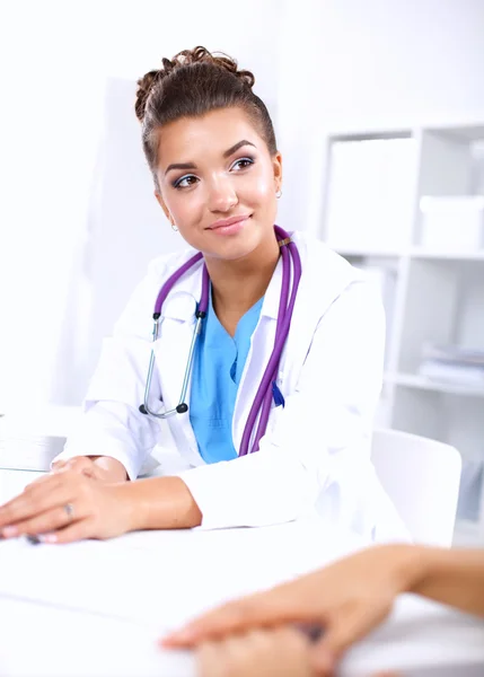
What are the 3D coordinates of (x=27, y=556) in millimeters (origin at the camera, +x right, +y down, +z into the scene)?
(-215, 219, 854)

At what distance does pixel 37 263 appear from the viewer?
3.67 m

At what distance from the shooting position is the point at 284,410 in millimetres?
1199

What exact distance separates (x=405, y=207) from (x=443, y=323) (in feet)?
1.47

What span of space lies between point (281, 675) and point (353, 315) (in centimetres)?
79

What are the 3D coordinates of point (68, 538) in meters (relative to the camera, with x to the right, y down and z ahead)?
(-0.19, 0.21, 0.91)

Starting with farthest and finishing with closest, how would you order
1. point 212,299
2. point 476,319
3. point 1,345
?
point 1,345
point 476,319
point 212,299

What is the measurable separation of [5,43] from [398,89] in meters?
1.72

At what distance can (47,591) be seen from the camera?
0.76 metres

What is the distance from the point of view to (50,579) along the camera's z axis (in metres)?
0.79

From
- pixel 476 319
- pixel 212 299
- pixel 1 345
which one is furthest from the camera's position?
pixel 1 345

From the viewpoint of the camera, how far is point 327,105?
4.14 m

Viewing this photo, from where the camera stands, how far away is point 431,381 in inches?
114

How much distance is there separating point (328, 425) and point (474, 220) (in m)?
1.87

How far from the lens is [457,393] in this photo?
308cm

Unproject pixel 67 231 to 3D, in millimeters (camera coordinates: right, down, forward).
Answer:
(-756, -461, 3686)

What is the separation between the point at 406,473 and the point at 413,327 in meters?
1.68

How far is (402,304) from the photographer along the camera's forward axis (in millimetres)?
2961

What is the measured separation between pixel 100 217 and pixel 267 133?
2.14 m

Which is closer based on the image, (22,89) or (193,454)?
(193,454)

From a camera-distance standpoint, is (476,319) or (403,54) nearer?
(476,319)

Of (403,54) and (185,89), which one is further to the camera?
(403,54)

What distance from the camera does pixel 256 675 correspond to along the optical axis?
22.7 inches
